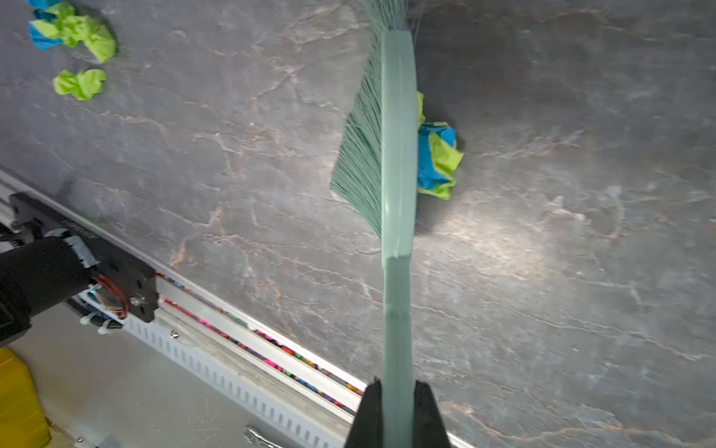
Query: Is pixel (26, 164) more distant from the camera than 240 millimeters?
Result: Yes.
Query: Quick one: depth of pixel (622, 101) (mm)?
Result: About 132 millimeters from the camera.
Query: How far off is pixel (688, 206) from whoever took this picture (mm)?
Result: Close to 134 millimeters.
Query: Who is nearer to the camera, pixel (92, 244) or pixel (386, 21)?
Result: Pixel (386, 21) is the nearer one.
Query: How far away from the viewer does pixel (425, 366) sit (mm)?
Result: The camera is 244 millimeters from pixel (425, 366).
